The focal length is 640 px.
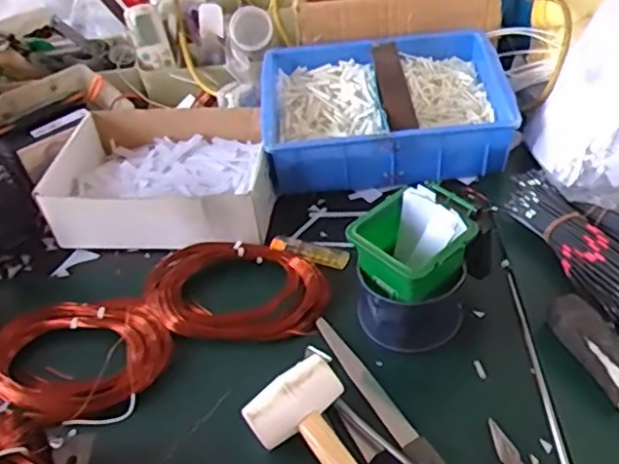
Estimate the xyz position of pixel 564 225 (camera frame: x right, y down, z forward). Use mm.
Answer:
(262, -6, 640)

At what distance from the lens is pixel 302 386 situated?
1.723 feet

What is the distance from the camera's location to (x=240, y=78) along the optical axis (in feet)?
2.909

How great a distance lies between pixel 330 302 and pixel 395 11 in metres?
0.423

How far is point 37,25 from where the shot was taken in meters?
1.171

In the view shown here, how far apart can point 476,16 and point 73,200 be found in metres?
0.556

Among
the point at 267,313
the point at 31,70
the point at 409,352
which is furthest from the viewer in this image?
the point at 31,70

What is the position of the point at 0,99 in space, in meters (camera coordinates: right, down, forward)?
(-0.437, -0.187, 0.930)

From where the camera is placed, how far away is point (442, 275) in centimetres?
54.1

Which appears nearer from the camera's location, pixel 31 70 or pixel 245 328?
pixel 245 328

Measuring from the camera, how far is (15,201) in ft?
2.527

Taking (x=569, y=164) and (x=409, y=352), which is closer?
(x=409, y=352)

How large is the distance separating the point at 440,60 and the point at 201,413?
0.555m

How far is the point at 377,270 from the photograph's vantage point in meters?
0.570

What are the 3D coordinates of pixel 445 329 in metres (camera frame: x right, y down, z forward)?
(0.129, 0.093, 0.597)

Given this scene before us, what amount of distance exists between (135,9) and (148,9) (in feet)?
0.060

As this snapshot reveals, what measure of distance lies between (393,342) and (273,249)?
0.181 m

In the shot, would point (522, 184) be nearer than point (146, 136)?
Yes

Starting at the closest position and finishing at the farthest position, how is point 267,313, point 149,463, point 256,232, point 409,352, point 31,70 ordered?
1. point 149,463
2. point 409,352
3. point 267,313
4. point 256,232
5. point 31,70

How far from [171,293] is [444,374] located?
296 mm

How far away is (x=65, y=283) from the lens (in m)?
0.730

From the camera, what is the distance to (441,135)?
719 mm

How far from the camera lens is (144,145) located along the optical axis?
83.1cm
